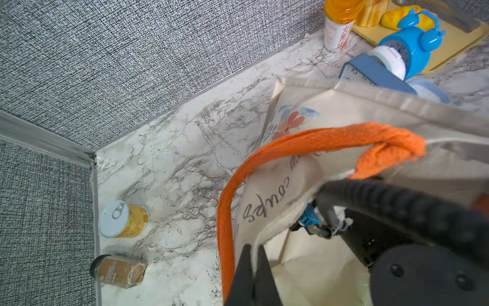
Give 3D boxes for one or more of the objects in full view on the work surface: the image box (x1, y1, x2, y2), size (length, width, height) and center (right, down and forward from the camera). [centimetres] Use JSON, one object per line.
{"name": "brown spice jar", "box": [90, 254, 147, 288], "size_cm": [10.8, 4.8, 4.5], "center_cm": [-26.8, 23.4, 37.7]}
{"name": "yellow tin can", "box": [98, 200, 149, 238], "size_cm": [7.8, 6.8, 6.1], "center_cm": [-27.4, 14.6, 40.7]}

